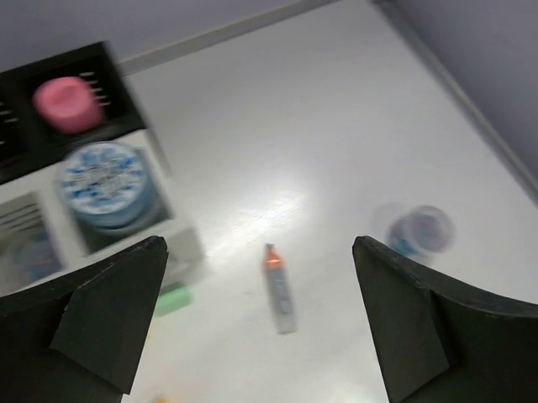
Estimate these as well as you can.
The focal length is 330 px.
Q1. I'd like the real length of the orange pen seen at (273, 264), please. No need to be exact. Say it as you would aloud.
A1. Ten centimetres

Q2. how wide would u say the blue-white roll seen at (105, 178) is
No need to be exact. Say it as you would aloud.
A2. Six centimetres

Q3. Is the orange pen seen at (273, 264)'s width bigger than 0.99 centimetres? Write 1 for yes and 0 for no.
A3. 1

Q4. Of the orange pen seen at (273, 264) and the blue-white roll seen at (105, 178), which is a longer way from the camera?
A4. The orange pen

